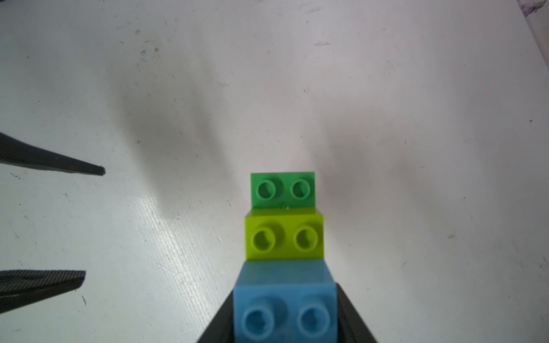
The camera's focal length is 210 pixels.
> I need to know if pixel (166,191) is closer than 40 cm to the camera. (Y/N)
Y
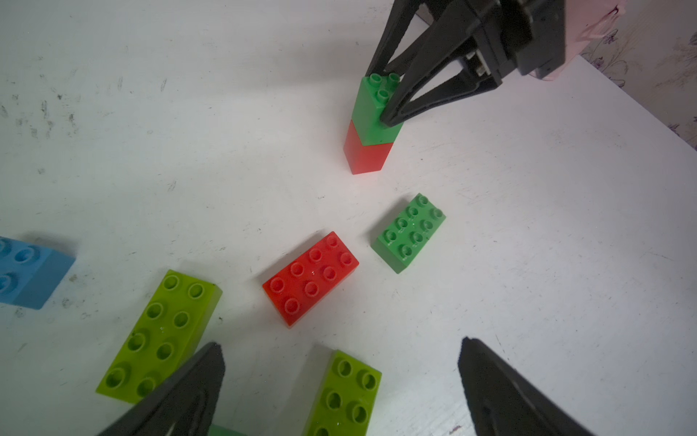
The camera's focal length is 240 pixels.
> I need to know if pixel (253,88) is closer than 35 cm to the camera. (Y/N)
Y
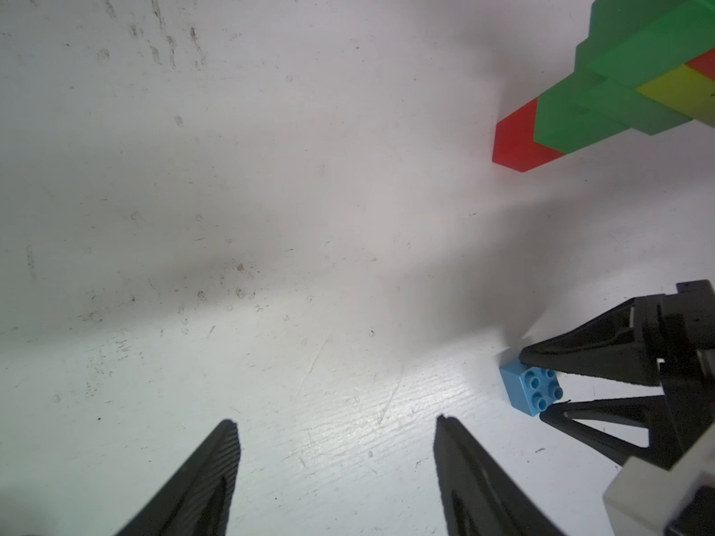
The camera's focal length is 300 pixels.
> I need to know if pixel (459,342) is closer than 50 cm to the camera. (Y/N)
Y
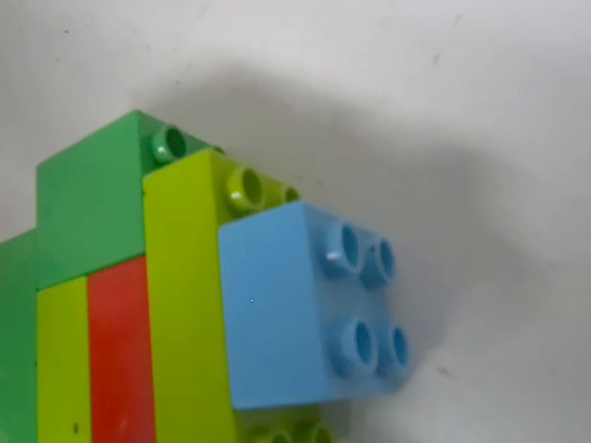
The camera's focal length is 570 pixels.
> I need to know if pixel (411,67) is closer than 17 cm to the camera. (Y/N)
Y
